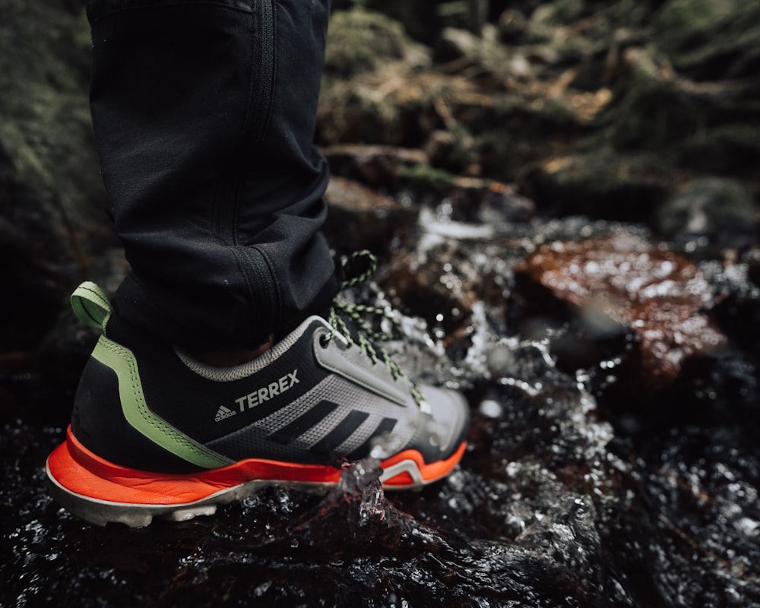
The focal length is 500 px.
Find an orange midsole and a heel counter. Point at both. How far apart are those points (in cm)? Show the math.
Orange midsole: at (205, 482), depth: about 34.7 cm
Heel counter: at (125, 416), depth: about 32.4 cm
Difference across the image: about 6.7 cm
Depth difference = 34.7 - 32.4 = 2.3 cm
Total distance = sqrt(difference across the image^2 + depth difference^2) = sqrt(6.7^2 + 2.3^2) = 7.1 cm
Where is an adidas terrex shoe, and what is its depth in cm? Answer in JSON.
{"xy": [242, 422], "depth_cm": 34.3}
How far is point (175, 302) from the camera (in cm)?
29.3
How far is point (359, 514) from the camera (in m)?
0.35
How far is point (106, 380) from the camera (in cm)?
32.5
